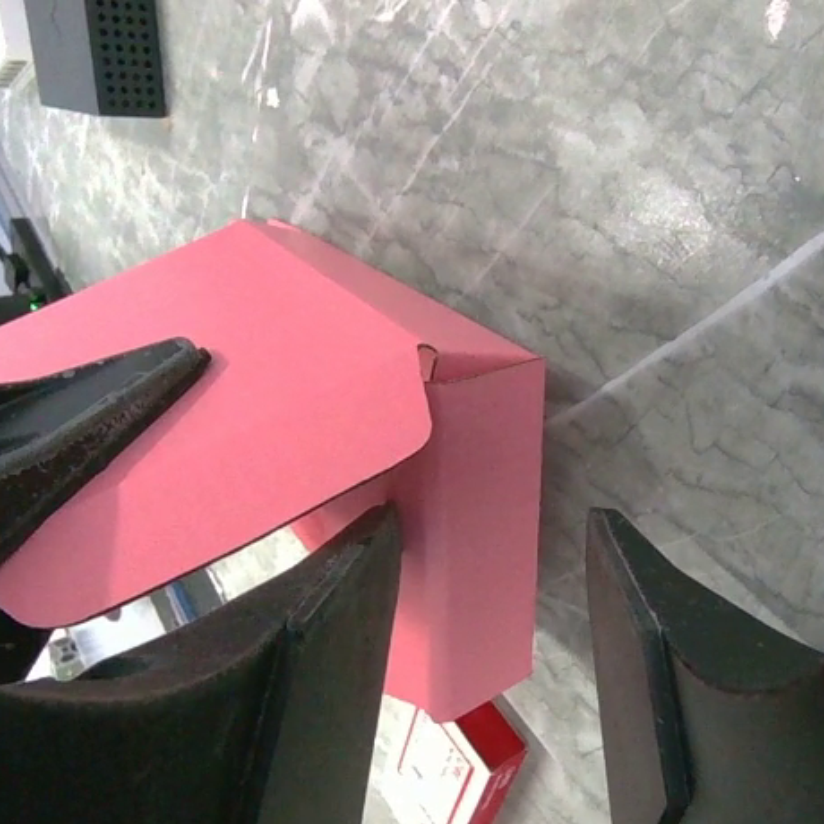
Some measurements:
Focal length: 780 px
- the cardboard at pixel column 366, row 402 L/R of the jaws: left
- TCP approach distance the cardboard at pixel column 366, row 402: 0.007 meters
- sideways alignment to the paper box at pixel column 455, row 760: left 0.014 meters
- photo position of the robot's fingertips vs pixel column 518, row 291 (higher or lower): lower
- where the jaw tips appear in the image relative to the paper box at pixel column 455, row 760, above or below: above
